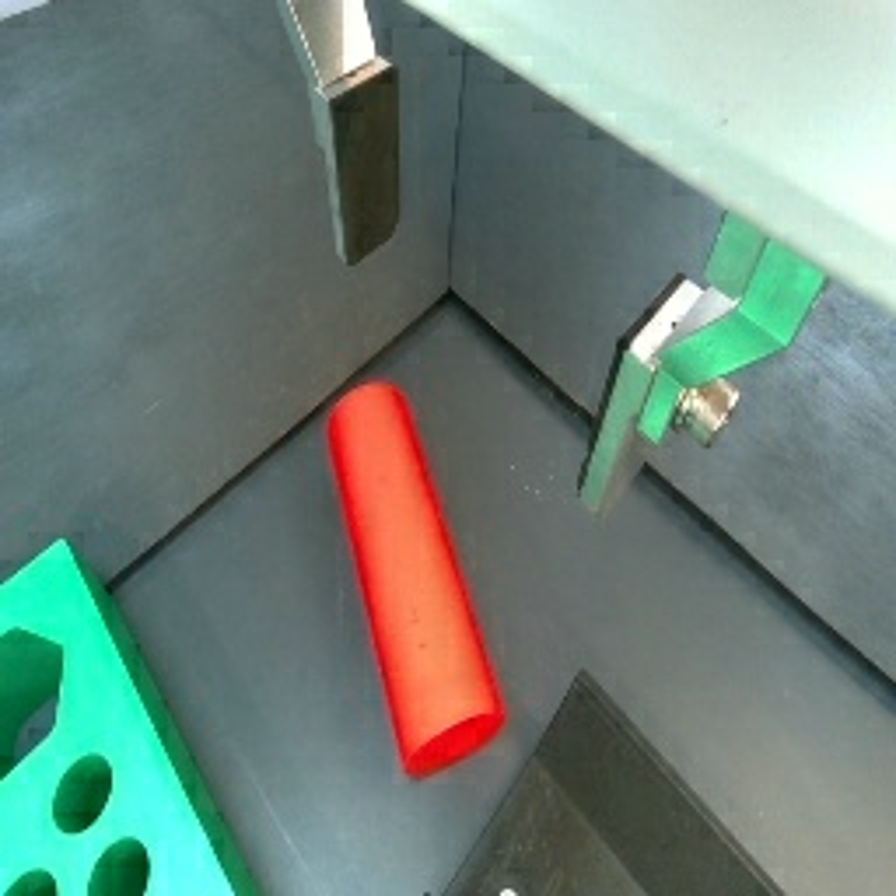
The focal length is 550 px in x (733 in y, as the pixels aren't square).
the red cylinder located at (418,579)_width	4.7 centimetres
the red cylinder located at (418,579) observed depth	25.9 centimetres
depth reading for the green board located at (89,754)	22.0 centimetres
